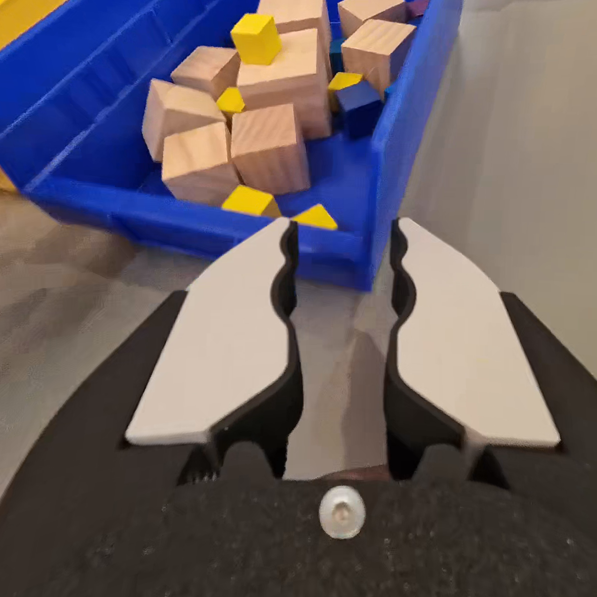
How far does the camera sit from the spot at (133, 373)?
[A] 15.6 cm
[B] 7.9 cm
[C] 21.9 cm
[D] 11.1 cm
B
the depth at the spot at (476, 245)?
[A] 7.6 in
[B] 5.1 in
A
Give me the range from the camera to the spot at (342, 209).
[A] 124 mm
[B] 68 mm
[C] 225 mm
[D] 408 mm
C
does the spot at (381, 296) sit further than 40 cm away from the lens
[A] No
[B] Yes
A
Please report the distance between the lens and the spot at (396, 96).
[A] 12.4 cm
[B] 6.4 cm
A
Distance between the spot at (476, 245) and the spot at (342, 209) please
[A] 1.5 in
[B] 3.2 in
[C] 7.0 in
B
